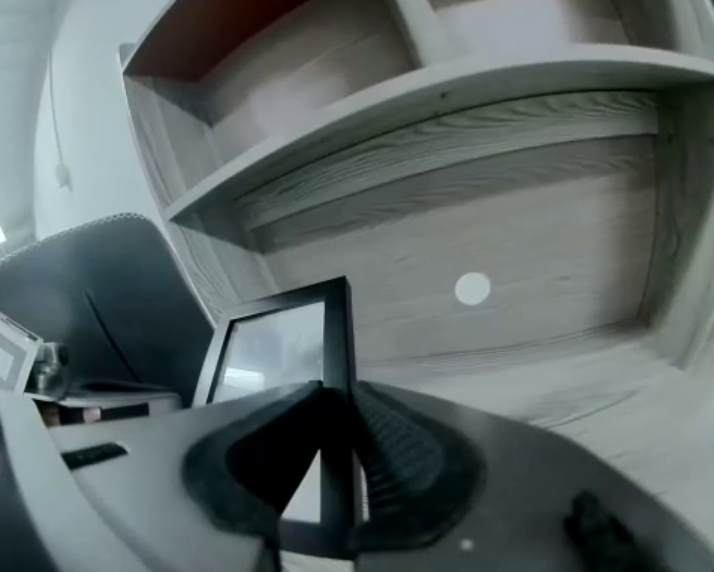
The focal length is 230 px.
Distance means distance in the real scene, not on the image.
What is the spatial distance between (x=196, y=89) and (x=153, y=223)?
0.23m

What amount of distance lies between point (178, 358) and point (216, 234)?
0.24m

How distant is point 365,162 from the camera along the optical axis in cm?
23.6

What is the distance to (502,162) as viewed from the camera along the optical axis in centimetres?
21.0

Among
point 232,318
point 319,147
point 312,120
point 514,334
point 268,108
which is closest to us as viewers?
point 312,120

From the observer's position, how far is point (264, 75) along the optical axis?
21.6cm

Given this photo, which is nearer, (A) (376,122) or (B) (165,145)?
(A) (376,122)

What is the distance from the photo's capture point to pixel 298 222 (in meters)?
0.31

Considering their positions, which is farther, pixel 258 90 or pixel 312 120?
pixel 258 90

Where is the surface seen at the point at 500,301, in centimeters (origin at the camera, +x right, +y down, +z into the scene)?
(20.1, 2.4, 29.3)

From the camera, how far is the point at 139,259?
0.26 meters

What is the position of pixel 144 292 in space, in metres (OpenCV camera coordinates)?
(-0.330, 0.015, 0.269)

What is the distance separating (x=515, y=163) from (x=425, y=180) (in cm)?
10.5

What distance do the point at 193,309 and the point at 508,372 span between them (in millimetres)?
535

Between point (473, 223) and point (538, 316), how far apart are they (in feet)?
0.58

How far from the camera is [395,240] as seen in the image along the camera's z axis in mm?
288

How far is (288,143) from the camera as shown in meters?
0.14

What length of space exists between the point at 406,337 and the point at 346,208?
0.22 meters

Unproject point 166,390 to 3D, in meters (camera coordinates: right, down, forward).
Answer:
(-0.172, 0.099, 0.158)

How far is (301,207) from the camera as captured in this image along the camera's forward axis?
28.8 cm

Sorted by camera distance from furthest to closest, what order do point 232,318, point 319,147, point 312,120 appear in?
point 319,147
point 232,318
point 312,120

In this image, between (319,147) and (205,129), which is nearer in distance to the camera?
(319,147)

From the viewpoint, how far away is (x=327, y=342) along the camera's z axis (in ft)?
0.42
